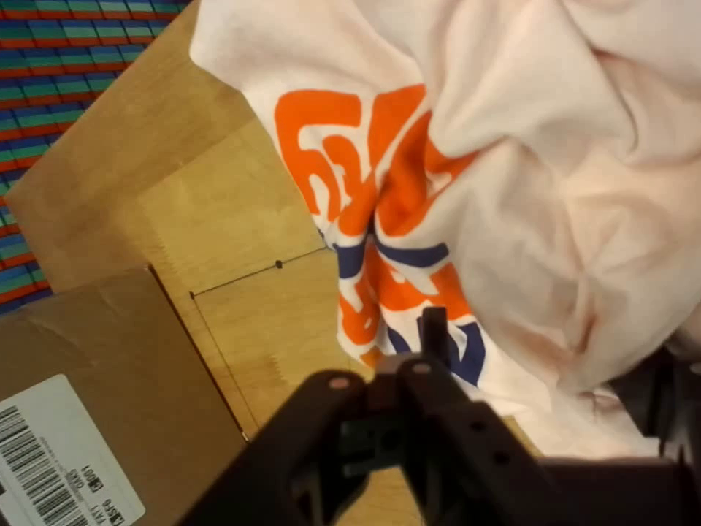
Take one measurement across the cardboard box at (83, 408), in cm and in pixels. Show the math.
Real size ≈ 12.9 cm
Opposite edges: (47, 299), (110, 491)
Size in the image = sqrt((110 - 47)^2 + (491 - 299)^2) = 202 px
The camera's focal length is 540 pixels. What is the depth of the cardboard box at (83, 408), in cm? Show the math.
Distance = focal length * real size / size in the image = 540 * 12.9 / 202 = 34.5 cm
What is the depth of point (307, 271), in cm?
30.8
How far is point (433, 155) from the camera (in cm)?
15.4
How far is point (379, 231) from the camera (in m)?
0.168
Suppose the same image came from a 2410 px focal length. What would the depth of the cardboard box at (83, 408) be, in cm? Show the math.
Distance = focal length * real size / size in the image = 2410 * 12.9 / 202 = 153.9 cm
